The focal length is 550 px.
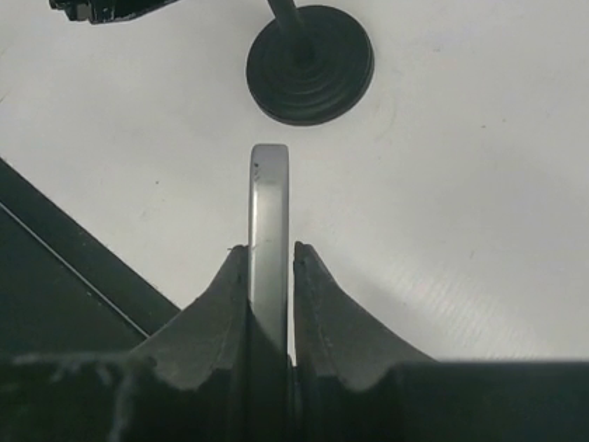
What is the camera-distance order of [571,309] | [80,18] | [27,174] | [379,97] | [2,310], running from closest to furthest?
1. [80,18]
2. [571,309]
3. [379,97]
4. [2,310]
5. [27,174]

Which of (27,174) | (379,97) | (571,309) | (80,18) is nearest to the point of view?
(80,18)

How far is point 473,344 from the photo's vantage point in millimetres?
392

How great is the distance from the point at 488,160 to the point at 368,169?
0.301 feet

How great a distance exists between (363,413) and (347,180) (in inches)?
15.84

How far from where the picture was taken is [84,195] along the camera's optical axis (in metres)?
0.502

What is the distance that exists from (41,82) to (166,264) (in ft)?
0.816

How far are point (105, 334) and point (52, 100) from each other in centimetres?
24.6

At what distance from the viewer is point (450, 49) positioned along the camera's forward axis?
446 millimetres

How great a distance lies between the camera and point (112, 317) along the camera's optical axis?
462 millimetres

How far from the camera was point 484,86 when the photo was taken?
1.418ft

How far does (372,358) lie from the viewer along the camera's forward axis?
0.076m

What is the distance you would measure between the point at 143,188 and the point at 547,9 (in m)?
0.371

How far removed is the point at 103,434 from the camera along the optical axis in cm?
3.4

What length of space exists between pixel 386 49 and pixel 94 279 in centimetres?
32.2

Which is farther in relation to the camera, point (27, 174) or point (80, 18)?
point (27, 174)

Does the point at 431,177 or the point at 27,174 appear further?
the point at 27,174

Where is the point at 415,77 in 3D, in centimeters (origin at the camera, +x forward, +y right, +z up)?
(44.7, 10.0, 11.8)

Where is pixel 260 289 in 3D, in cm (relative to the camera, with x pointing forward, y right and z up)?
(11.1, -0.7, -1.4)

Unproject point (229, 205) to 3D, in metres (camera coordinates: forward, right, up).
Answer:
(0.463, -0.055, 0.013)

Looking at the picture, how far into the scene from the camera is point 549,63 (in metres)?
0.424

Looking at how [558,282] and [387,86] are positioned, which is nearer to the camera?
[558,282]

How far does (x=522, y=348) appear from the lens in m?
0.384
